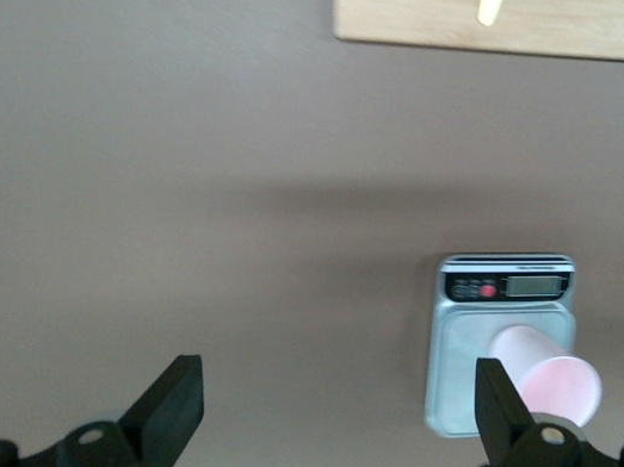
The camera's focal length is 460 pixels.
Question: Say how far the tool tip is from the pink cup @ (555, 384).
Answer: about 30 centimetres

